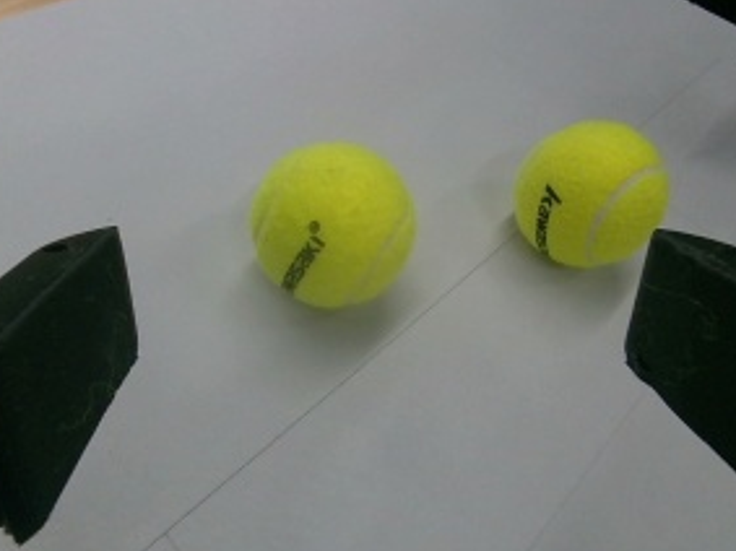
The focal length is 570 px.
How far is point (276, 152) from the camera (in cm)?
29.6
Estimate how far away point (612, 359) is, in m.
0.254
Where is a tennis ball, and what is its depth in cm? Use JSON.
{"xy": [331, 211], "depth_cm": 19.9}
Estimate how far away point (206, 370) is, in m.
0.221
